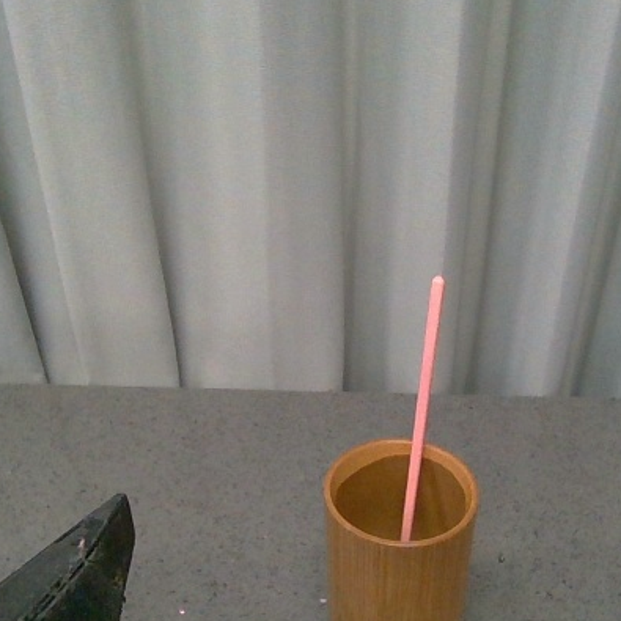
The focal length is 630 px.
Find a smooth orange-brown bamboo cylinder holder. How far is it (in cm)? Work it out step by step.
Location: (398, 595)
Opposite edges: (329, 569), (467, 569)
Span in the image = 467 − 329 = 138 px
Actual span ≈ 7.2 cm
Depth = focal length × actual span ÷ span in the image = 630 × 7.2 ÷ 138 = 32.9 cm
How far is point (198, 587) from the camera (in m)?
0.434
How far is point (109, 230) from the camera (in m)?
0.555
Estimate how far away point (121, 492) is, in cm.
51.5
